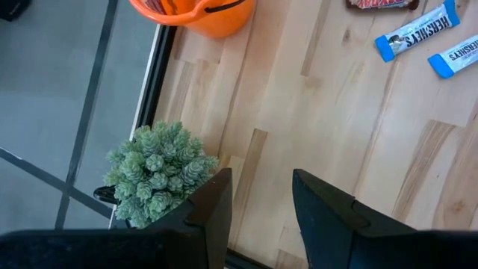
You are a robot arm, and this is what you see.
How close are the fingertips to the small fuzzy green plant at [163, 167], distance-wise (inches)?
8 in
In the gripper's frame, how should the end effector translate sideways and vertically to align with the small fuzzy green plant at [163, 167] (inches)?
left 4 in and down 3 in
